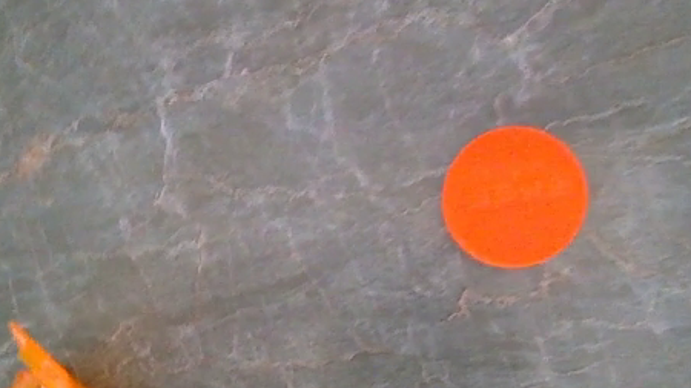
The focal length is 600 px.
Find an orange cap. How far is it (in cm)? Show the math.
Pixel: (513, 197)
Edge pixels: (443, 197), (587, 197)
Size in pixels = 587 - 443 = 144 px
True size: about 5.1 cm
Depth = focal length * true size / size in pixels = 600 * 5.1 / 144 = 21.2 cm
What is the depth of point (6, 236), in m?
0.259
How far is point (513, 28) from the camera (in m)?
0.235
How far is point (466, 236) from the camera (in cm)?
22.3
